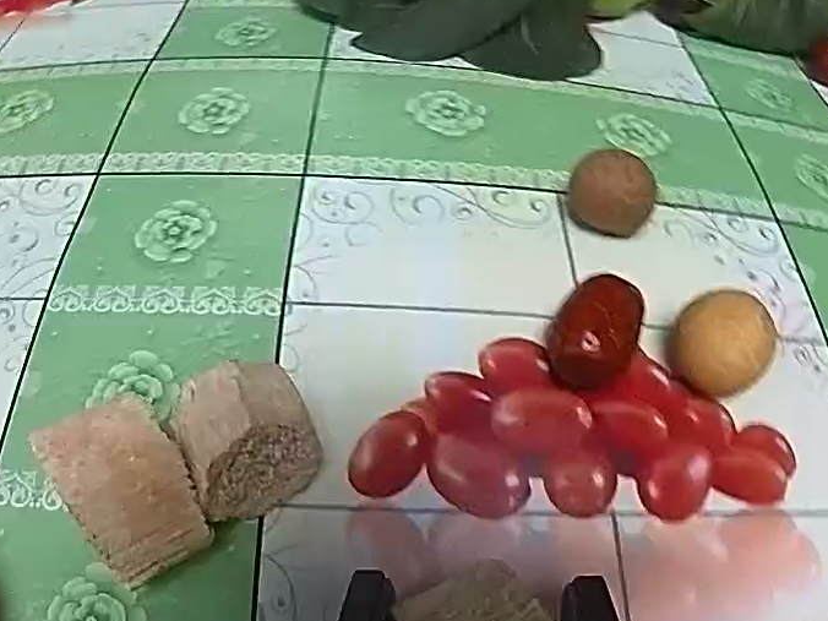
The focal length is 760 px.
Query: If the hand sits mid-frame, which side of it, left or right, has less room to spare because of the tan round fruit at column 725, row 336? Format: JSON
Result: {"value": "right"}
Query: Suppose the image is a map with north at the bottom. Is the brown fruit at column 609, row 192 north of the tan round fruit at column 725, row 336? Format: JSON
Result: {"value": "no"}
